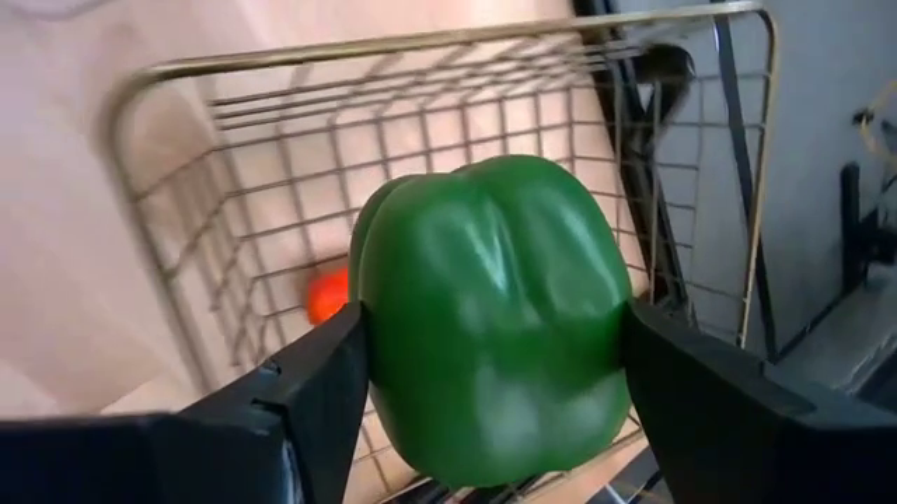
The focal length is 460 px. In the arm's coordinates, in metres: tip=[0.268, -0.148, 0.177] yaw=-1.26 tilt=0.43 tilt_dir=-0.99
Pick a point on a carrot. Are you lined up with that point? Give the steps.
Carrot: pixel (327, 293)
Spot straight below the gripper: (491, 328)
Gap right in the picture: about -0.014 m
Gap up in the picture: about -0.040 m, ignoring height (the point only appears above the landing spot because of the viewpoint)
Picture right, in the arm's axes = (cos(yaw), sin(yaw)) = (cos(-1.26), sin(-1.26)) = (0.306, -0.952)
Picture up, in the arm's axes = (-sin(yaw), cos(yaw)) = (0.952, 0.306)
Move = gap right * picture right + gap up * picture up = -0.014 * (0.306, -0.952) + (-0.040) * (0.952, 0.306) = (-0.042, 0.001) m
New position = tip + move = (0.268, -0.148) + (-0.042, 0.001) = (0.226, -0.147) m
Length of the move = sqrt((-0.042)^2 + 0.001^2) = 0.042 m
Lined up (within 0.02 m)? 0.042 >= 0.02, so no
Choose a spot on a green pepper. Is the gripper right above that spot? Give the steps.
Green pepper: pixel (489, 315)
Spot straight below the gripper: (491, 328)
Gap right in the picture: about -0.007 m
Gap up in the picture: about 0.008 m
Picture right, in the arm's axes = (cos(yaw), sin(yaw)) = (cos(-1.26), sin(-1.26)) = (0.306, -0.952)
Picture up, in the arm's axes = (-sin(yaw), cos(yaw)) = (0.952, 0.306)
Move = gap right * picture right + gap up * picture up = -0.007 * (0.306, -0.952) + 0.008 * (0.952, 0.306) = (0.005, 0.009) m
New position = tip + move = (0.268, -0.148) + (0.005, 0.009) = (0.273, -0.139) m
Length of the move = sqrt(0.005^2 + 0.009^2) = 0.010 m
Lined up (within 0.02 m)? 0.010 < 0.02, so yes
